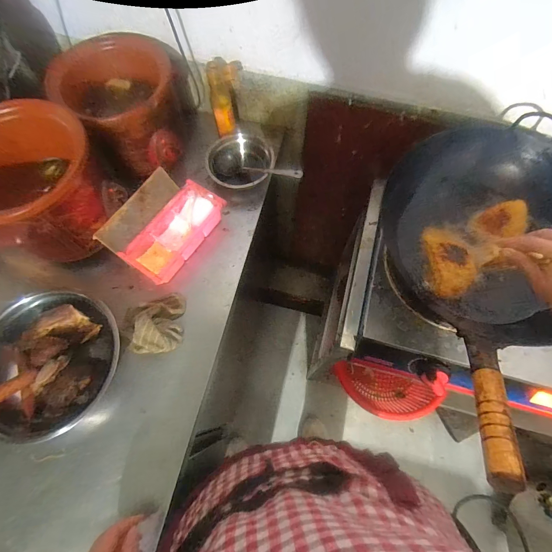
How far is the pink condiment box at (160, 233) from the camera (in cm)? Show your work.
Opposite edges: (195, 182), (126, 263)
Real size ~ 21.5 cm
Size in pixels = sqrt((195 - 126)**2 + (263 - 182)**2) = 106 px
Focal length ~ 320 px
Distance from the camera = focal length * real size / size in pixels = 320 * 21.5 / 106 = 64.9 cm
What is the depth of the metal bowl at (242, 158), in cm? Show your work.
Opposite edges: (205, 160), (275, 160)
Real size ~ 15.9 cm
Size in pixels = 275 - 205 = 70 px
Distance from the camera = focal length * real size / size in pixels = 320 * 15.9 / 70 = 72.7 cm
